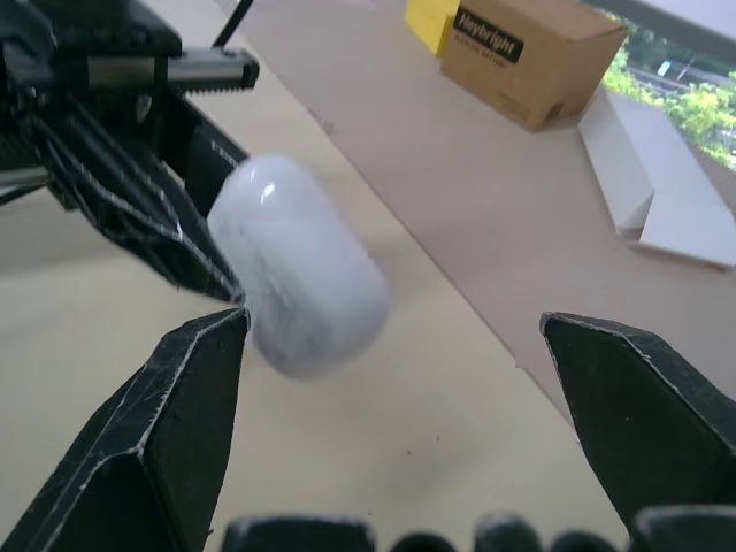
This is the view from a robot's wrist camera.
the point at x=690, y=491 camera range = 6.1 cm
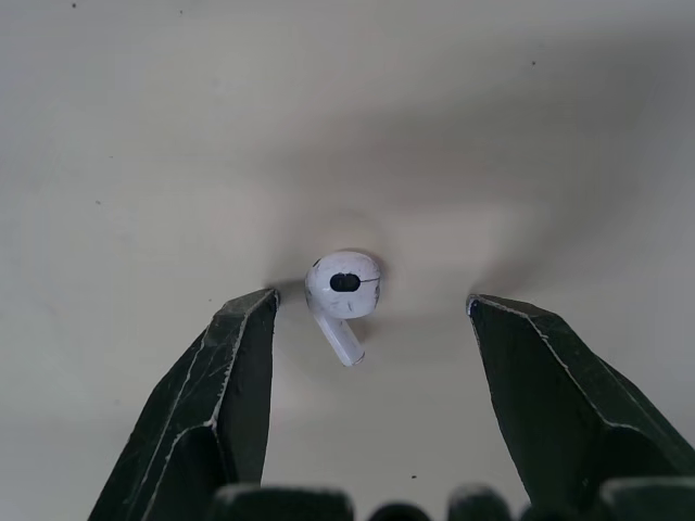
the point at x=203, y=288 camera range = 10.7 cm
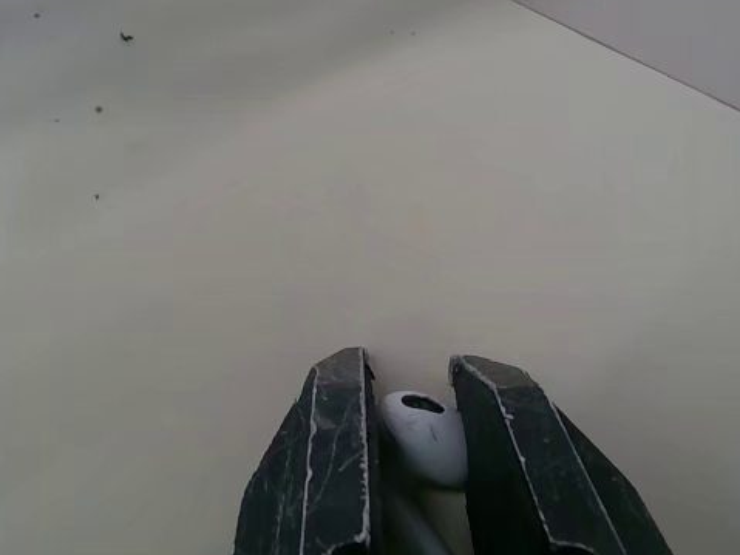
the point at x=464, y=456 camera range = 8.4 cm
